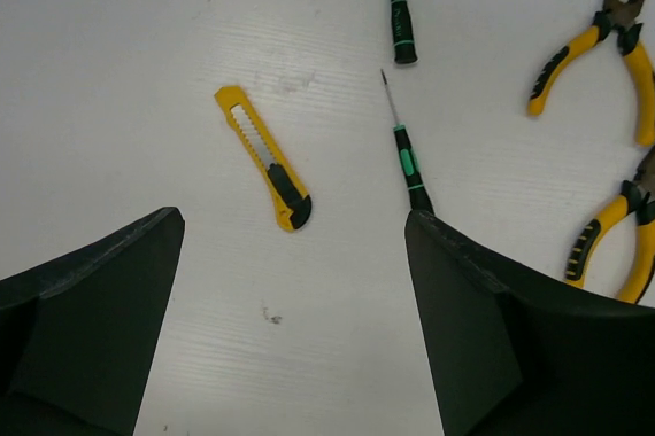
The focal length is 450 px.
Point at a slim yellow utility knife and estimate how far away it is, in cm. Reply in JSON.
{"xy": [292, 200], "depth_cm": 35.1}
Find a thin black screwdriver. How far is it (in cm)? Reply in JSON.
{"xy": [409, 165], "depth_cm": 34.5}
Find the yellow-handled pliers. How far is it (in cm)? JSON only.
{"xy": [618, 14], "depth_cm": 34.4}
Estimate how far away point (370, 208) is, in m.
0.357
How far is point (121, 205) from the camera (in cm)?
36.8
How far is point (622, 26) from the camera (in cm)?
34.4
